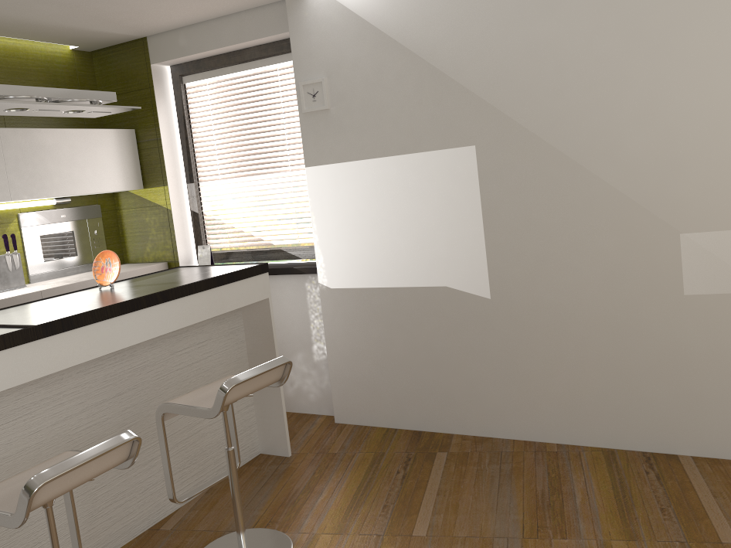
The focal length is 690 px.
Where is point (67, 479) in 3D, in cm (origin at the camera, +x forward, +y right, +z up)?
(196, -85, -59)

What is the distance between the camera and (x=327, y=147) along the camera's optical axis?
4104 mm

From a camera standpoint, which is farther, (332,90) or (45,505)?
(332,90)

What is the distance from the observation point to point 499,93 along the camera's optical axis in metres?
3.57

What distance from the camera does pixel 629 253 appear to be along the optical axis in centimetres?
341

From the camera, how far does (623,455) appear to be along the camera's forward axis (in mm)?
3528

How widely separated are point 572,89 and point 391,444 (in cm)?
218

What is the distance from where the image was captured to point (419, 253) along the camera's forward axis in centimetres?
394

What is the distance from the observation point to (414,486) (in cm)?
343

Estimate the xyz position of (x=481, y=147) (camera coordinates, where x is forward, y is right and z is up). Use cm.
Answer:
(366, 62, 68)

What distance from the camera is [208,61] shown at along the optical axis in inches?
186

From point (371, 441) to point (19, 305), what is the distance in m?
2.05

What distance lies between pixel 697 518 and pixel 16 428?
2793 mm

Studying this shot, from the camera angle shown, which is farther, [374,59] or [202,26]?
[202,26]

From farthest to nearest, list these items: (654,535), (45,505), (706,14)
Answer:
(706,14)
(654,535)
(45,505)

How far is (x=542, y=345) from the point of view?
12.1ft

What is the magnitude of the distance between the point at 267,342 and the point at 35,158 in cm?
188

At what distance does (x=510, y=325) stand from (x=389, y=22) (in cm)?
180

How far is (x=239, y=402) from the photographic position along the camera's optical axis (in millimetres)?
3899

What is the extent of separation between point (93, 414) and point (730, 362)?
296cm

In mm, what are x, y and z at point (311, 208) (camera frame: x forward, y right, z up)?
(4233, -337, 407)

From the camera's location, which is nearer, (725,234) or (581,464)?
(725,234)

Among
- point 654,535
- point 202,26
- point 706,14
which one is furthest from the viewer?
point 202,26
